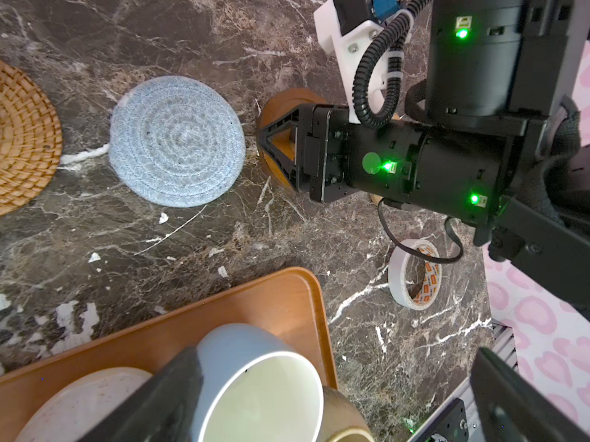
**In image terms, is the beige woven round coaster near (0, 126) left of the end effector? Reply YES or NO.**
YES.

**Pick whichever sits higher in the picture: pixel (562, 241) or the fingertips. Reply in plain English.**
Pixel (562, 241) is higher in the picture.

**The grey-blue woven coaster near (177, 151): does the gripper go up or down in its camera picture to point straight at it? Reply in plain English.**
The answer is up.

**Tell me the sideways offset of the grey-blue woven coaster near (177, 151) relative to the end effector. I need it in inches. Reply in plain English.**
My estimate is 5.2 in to the left.

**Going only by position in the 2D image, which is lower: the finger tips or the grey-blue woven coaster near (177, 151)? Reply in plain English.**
The finger tips are lower in the 2D image.

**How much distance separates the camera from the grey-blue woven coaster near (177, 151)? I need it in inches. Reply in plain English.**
The depth is 9.6 in.

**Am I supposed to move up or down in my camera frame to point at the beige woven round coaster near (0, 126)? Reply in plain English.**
Move up in the image.

